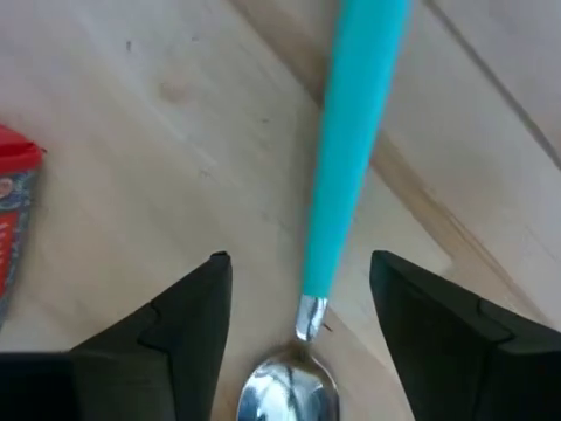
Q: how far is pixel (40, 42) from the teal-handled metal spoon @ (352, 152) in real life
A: 11.5 cm.
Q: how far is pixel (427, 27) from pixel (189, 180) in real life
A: 9.2 cm.
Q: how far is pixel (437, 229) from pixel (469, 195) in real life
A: 1.5 cm.
